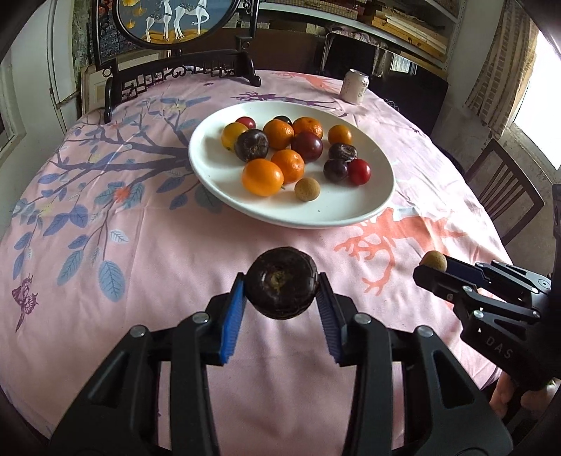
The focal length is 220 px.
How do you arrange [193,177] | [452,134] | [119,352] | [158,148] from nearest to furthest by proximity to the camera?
[119,352]
[193,177]
[158,148]
[452,134]

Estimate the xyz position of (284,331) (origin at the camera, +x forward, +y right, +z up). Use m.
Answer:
(0.149, 0.003, -0.083)

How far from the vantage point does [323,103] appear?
43.2 cm

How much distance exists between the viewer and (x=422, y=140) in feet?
1.356

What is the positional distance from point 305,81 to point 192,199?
0.560 meters

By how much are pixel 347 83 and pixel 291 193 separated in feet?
1.405

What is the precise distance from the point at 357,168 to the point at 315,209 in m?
0.079

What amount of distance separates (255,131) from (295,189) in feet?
0.274

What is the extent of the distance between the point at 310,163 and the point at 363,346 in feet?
0.786

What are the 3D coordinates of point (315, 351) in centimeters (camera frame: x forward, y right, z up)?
(14.1, 2.6, -9.8)

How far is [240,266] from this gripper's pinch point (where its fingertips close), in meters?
0.058

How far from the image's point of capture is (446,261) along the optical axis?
0.135m

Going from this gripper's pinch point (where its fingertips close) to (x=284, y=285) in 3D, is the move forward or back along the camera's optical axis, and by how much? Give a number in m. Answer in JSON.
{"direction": "back", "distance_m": 0.022}

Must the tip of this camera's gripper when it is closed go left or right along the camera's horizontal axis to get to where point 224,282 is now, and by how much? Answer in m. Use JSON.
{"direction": "left", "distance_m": 0.046}

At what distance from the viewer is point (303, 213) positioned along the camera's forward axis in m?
0.214

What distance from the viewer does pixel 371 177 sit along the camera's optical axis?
260 mm

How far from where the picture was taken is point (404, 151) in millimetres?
360

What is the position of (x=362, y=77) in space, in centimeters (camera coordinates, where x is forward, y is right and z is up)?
(42.8, 20.7, 36.8)

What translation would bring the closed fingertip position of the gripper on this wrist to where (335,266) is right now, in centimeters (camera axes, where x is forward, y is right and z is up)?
(5.9, 5.0, -0.6)

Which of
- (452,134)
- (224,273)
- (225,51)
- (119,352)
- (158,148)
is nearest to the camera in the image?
(119,352)

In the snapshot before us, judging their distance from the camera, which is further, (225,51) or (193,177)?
(225,51)

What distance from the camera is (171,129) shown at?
0.966 feet

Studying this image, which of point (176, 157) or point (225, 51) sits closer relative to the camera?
point (176, 157)

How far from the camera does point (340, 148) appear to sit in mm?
265

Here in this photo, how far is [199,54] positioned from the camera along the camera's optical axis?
380mm

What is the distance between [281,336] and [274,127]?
9.01 inches
